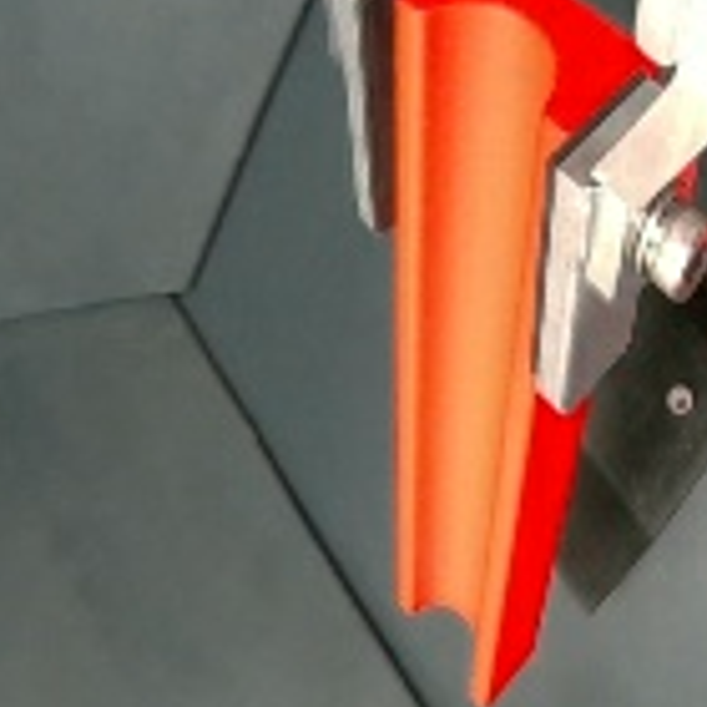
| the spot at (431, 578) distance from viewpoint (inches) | 9.0 |
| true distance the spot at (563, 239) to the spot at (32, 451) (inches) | 18.3 |
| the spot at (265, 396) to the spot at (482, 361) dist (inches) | 13.3 |
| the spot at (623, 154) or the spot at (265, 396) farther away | spot at (265, 396) |
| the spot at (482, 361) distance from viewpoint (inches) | 6.8 |
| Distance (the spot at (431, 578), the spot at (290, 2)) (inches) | 12.0 |
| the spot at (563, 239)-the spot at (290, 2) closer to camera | spot at (563, 239) |
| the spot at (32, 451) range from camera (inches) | 20.0 |
